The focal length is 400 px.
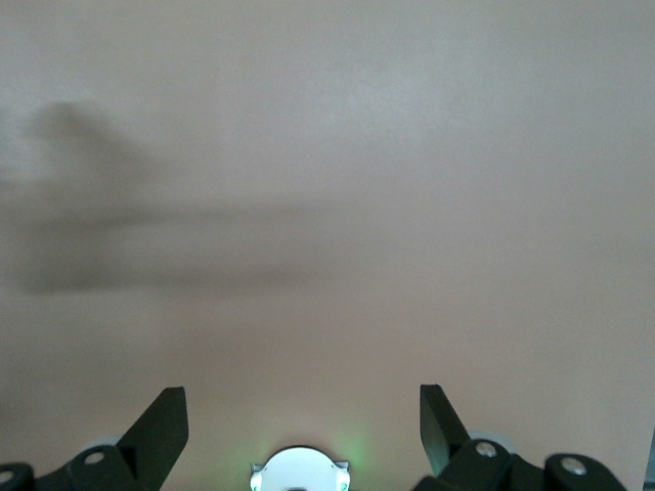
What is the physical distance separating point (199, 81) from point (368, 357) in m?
0.531

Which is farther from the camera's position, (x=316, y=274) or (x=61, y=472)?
(x=316, y=274)

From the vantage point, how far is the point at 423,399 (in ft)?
0.484

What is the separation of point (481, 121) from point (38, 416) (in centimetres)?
94.1

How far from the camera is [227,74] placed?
22.85 inches

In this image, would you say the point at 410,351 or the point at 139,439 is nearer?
the point at 139,439

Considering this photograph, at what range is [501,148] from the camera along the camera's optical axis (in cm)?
61.3

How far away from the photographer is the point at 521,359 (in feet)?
2.340

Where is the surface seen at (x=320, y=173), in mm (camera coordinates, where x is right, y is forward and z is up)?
(-15, 622, 116)

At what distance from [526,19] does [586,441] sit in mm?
762

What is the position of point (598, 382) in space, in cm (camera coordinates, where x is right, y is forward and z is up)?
(49.6, 72.5, -25.0)

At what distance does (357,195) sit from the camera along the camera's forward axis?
0.632m

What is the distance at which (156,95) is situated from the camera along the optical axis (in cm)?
58.7

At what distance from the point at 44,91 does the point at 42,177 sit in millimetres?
130

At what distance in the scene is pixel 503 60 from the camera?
1.898 ft

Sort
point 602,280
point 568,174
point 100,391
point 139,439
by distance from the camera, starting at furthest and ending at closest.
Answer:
point 100,391, point 602,280, point 568,174, point 139,439

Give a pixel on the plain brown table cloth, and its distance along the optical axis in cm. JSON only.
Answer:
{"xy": [409, 174], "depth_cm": 62.3}

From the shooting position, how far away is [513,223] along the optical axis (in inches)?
25.44
